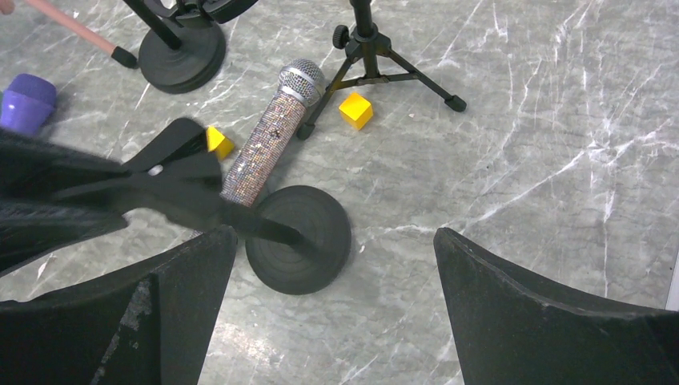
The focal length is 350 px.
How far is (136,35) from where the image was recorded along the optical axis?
47.4 centimetres

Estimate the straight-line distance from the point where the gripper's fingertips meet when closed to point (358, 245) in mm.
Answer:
207

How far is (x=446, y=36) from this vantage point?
0.40 meters

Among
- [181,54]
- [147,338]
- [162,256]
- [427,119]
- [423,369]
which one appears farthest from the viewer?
[181,54]

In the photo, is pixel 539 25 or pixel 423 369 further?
pixel 539 25

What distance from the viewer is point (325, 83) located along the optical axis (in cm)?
38.2

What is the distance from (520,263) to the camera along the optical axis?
32.4 centimetres

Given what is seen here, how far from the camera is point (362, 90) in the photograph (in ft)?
1.30

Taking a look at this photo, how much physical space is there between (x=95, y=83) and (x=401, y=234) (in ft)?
1.48

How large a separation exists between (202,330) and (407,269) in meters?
0.25

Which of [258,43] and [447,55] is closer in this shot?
[447,55]

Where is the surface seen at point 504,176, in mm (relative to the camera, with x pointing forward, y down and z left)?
(347, -15, -159)

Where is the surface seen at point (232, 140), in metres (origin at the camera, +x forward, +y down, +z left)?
(0.407, -0.059, 0.133)

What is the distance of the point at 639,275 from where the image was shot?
1.006ft

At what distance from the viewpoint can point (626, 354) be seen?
2.01 inches

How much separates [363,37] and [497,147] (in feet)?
0.57

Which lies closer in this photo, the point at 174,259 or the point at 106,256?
the point at 174,259

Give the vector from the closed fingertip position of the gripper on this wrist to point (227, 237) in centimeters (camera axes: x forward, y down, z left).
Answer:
(-0.7, 0.1, 4.3)

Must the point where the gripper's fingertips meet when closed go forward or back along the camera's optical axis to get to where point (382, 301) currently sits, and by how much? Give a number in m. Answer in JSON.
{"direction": "forward", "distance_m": 0.185}

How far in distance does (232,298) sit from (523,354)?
1.088 ft

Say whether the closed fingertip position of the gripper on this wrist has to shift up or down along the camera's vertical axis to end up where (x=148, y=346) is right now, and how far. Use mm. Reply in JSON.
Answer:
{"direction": "down", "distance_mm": 20}

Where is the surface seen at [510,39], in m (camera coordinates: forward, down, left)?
(0.385, -0.169, -0.184)

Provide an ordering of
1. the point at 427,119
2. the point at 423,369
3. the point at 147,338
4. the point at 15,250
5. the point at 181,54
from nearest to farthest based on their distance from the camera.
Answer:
the point at 147,338 < the point at 15,250 < the point at 423,369 < the point at 427,119 < the point at 181,54

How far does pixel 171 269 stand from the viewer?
0.10 m

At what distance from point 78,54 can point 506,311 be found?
617 millimetres

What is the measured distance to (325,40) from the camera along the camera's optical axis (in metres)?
0.42

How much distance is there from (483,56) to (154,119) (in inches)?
15.74
